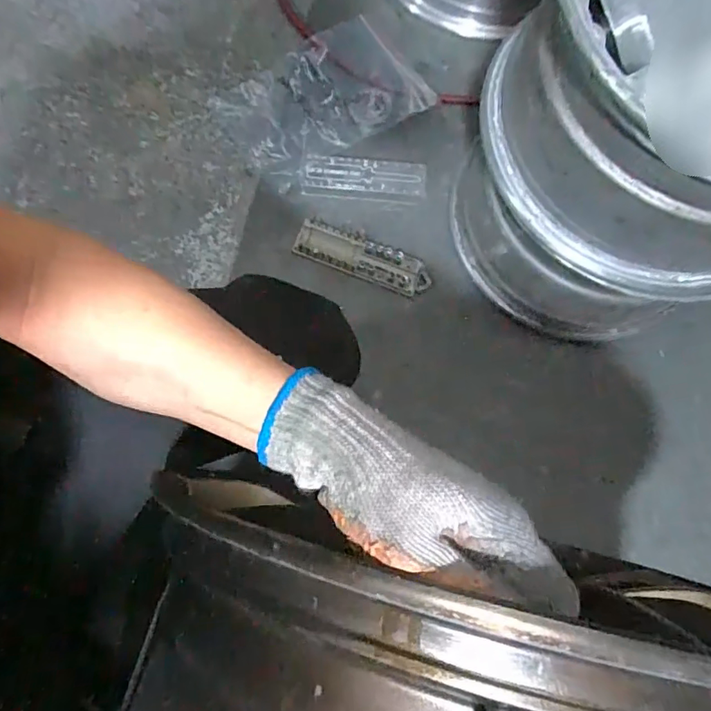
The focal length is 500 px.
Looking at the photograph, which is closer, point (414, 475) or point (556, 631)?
point (556, 631)

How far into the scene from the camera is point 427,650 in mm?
208

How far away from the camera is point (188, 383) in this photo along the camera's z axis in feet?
0.89

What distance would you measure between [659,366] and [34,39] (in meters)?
1.09

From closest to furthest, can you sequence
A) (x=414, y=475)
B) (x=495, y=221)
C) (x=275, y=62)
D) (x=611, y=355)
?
(x=414, y=475), (x=495, y=221), (x=611, y=355), (x=275, y=62)

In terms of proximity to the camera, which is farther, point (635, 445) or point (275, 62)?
point (275, 62)

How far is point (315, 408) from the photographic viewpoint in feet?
0.81

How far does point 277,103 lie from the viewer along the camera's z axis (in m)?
0.81

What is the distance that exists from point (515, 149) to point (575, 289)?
200 mm

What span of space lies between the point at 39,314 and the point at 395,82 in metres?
0.74

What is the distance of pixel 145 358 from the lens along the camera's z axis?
0.883 feet

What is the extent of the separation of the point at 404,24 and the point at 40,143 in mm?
640

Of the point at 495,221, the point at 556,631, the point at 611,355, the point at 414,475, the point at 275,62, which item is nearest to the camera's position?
the point at 556,631

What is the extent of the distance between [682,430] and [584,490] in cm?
16.9

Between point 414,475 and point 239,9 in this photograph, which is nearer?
point 414,475

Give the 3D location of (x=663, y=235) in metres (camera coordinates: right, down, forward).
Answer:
(0.293, -0.115, 0.481)

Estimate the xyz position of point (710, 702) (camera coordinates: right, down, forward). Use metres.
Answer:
(0.141, 0.138, 0.202)

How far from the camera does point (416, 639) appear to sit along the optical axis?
21.1 centimetres

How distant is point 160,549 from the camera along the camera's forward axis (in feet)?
1.34

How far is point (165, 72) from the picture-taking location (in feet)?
2.72

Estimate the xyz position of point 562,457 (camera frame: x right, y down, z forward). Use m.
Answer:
(0.298, 0.147, 0.726)

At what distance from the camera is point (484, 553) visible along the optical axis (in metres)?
0.22

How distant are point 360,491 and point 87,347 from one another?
0.18m
